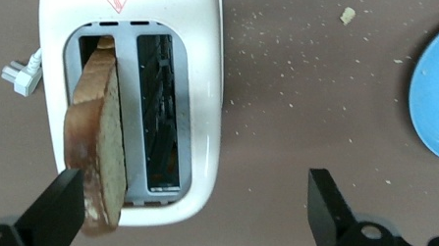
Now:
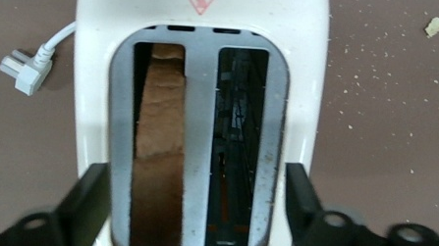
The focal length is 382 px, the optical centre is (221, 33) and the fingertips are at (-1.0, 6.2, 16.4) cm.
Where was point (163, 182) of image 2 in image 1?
[87, 114]
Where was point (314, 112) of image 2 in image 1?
[209, 76]
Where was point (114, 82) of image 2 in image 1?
[68, 65]
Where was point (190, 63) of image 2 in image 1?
[118, 47]
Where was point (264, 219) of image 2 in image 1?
[187, 160]
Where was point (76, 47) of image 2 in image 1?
[40, 44]
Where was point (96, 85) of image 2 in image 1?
[55, 69]
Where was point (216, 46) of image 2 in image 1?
[134, 34]
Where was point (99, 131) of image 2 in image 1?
[61, 103]
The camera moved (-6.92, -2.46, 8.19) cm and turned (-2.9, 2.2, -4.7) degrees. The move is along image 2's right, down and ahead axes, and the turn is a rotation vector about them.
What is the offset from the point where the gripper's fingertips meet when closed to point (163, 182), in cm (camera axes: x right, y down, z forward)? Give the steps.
Match in image 1: (87, 114)
Lens distortion: small
With the camera's turn undone = (87, 114) rotated by (2.9, -2.2, 4.7) degrees = (66, 83)
Shift in y = 83 − 182 = -99 px
Pixels from centre = 83 − 33 = 50 px
Depth = (focal length × move down − pixels from centre × move ahead) / shift = (382 × (-2.46) − 50 × 8.19) / (-99) = (-939.72 − 409.5) / (-99) = -1349.22 / (-99) = 13.6 cm
Right of the camera = (x − centre x) × depth / focal length = (163 − 221) × 13.6 / 382 = -2.1 cm
Down from the camera = (y − centre y) × depth / focal length = (182 − 33) × 13.6 / 382 = 5.3 cm
Offset = (right, down, depth) − fingertips = (-2.1, 5.3, 13.6) − (-1.0, 6.2, 16.4) = (-1.1, -0.9, -2.8) cm
Would closing now pinch that exact spot? maybe
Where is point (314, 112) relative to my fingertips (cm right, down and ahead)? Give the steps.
Match in image 1: (209, 76)
Lens distortion: small
With the camera's turn undone = (209, 76) rotated by (2.9, -2.2, 4.7) degrees = (192, 55)
Shift in x = 192 − 314 = -122 px
Pixels from centre = 192 − 221 = -29 px
Depth = (focal length × move right − pixels from centre × move ahead) / shift = (382 × (-6.92) − (-29) × 8.19) / (-122) = (-2643.44 − (-237.51)) / (-122) = -2405.93 / (-122) = 19.7 cm
Right of the camera = (x − centre x) × depth / focal length = (314 − 221) × 19.7 / 382 = 4.8 cm
Down from the camera = (y − centre y) × depth / focal length = (112 − 33) × 19.7 / 382 = 4.1 cm
Offset = (right, down, depth) − fingertips = (4.8, 4.1, 19.7) − (-1.0, 6.2, 16.4) = (5.8, -2.1, 3.3) cm
Would closing now pinch that exact spot? no
